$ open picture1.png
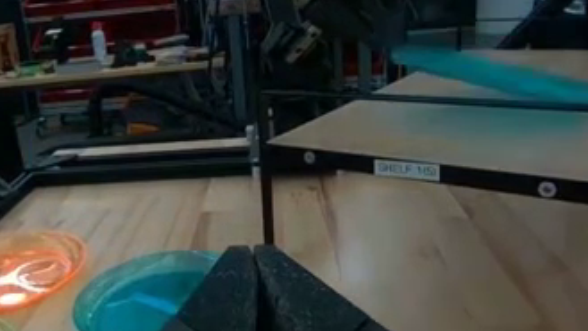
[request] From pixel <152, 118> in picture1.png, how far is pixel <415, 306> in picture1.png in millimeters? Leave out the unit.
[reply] 2539
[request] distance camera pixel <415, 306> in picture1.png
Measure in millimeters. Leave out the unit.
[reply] 455
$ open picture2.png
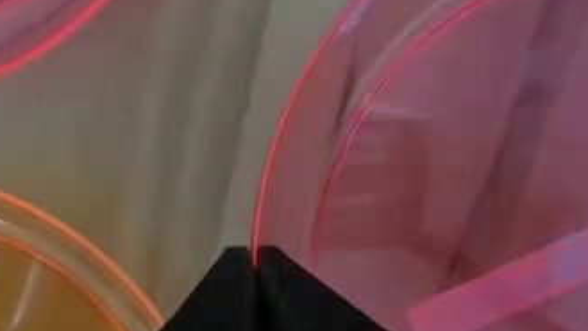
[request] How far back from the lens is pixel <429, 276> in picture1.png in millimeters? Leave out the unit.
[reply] 499
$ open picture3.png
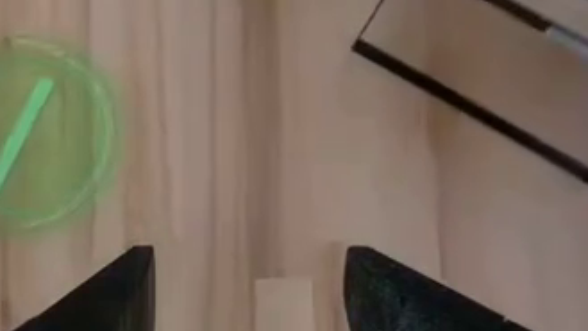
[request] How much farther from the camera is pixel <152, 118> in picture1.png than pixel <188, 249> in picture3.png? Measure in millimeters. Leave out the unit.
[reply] 2425
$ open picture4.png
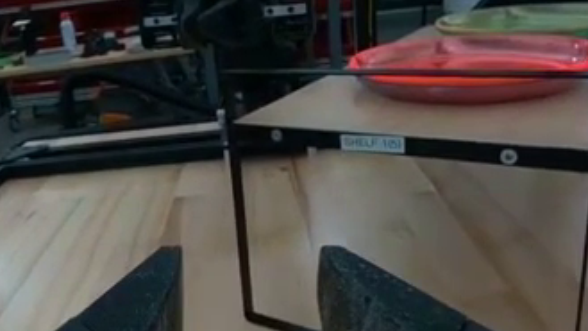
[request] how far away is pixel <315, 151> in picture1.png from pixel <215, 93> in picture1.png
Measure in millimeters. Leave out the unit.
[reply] 2420
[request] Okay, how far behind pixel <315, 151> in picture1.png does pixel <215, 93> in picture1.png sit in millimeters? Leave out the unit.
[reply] 2366
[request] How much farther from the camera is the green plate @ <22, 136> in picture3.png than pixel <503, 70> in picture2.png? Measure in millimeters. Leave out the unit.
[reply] 268
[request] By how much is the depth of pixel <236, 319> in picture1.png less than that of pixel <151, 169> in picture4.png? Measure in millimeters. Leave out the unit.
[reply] 663
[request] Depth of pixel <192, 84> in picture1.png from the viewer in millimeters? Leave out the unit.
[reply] 2816
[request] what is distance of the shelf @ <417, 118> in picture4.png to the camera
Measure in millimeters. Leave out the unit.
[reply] 348
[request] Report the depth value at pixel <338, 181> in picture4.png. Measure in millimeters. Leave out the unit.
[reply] 449
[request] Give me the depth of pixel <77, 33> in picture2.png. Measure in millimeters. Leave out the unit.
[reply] 138
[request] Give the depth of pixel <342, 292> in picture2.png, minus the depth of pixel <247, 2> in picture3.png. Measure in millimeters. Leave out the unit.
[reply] -295
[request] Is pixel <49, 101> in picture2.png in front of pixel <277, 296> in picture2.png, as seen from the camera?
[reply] No
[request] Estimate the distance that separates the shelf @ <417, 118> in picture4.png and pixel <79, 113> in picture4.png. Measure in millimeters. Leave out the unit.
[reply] 2745
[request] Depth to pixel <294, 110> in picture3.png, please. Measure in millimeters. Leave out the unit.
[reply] 437
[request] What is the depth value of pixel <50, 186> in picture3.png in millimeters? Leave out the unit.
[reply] 410
